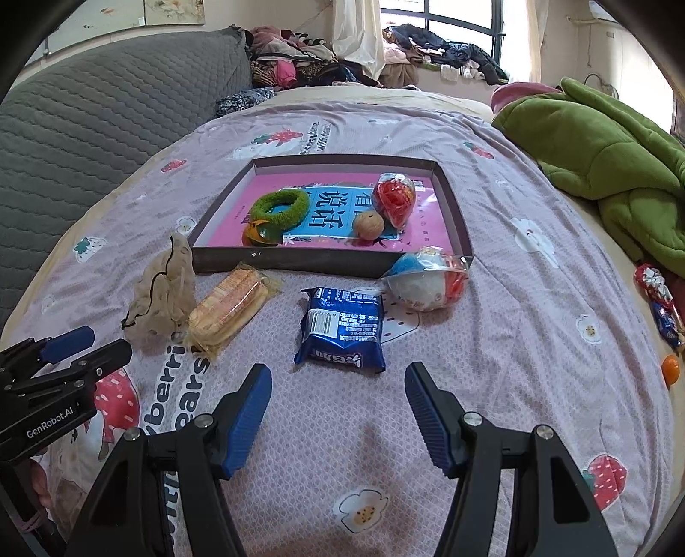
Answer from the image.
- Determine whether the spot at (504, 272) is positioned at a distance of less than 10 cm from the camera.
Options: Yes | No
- No
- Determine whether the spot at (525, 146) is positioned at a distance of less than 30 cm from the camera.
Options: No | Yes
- No
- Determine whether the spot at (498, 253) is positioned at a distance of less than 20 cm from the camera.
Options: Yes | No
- No
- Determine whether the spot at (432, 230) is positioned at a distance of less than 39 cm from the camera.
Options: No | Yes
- Yes
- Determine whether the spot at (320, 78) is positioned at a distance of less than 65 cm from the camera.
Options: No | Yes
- No
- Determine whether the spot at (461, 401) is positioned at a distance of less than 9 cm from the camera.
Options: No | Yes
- No
